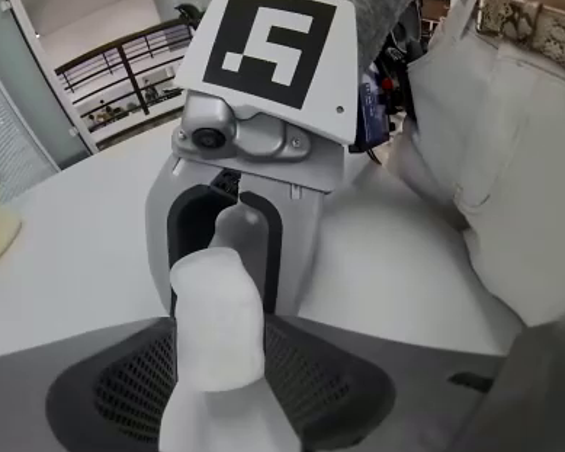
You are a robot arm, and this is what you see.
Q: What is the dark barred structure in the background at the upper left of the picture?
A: a railing
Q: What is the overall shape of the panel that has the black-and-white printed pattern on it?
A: roughly square, with rounded corners
Q: The surface at (289, 246) vs the surface at (201, 287): is the first one nearer the camera? Reply YES or NO.
A: NO
Q: What's farther from the viewpoint: the surface at (82, 233) or the spot at (217, 327)? Tell me briefly.
A: The surface at (82, 233) sits farther back.
Q: Range to the surface at (64, 233) (millimeters)? Tell me briefly.
A: 221 mm.
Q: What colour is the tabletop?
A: white
